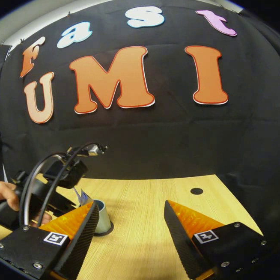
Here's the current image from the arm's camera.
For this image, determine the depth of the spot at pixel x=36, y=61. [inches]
About 21.4 inches
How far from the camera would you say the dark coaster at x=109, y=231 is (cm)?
About 31.5 centimetres
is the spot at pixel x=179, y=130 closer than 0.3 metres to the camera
No
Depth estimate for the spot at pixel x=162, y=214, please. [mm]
About 389 millimetres
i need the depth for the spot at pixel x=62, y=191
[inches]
About 22.2 inches
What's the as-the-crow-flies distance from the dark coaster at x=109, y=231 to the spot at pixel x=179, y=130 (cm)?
About 49.0 centimetres
